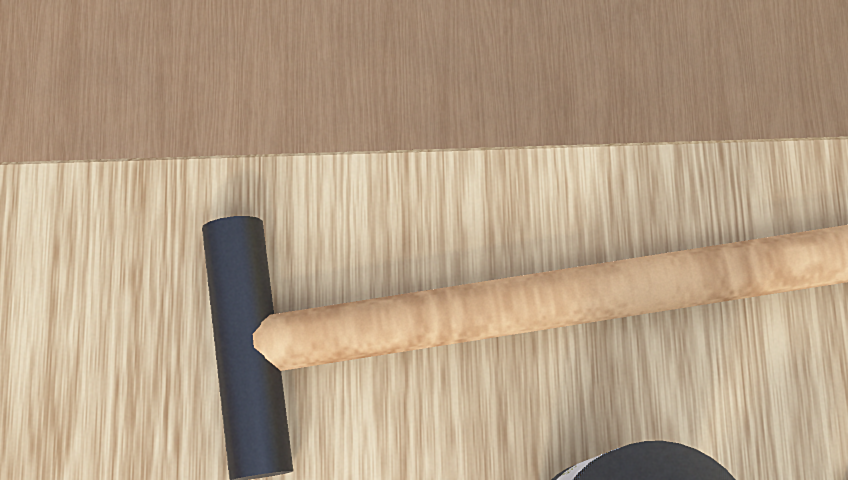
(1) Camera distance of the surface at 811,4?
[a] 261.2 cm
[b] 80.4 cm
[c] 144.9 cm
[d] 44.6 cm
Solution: [c] 144.9 cm
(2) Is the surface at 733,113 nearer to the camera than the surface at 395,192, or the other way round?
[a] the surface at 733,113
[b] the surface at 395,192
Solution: [b] the surface at 395,192
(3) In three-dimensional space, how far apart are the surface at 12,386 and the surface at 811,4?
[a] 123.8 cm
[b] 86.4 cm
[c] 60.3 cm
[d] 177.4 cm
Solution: [a] 123.8 cm
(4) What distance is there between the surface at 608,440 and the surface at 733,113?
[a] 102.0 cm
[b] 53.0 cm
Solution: [a] 102.0 cm
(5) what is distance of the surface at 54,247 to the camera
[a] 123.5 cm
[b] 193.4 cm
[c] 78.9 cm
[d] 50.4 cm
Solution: [d] 50.4 cm
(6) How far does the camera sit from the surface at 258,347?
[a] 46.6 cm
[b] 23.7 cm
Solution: [a] 46.6 cm
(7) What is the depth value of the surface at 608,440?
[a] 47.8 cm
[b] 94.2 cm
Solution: [a] 47.8 cm
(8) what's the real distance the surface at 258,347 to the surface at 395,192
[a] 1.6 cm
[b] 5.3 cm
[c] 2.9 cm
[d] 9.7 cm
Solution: [d] 9.7 cm
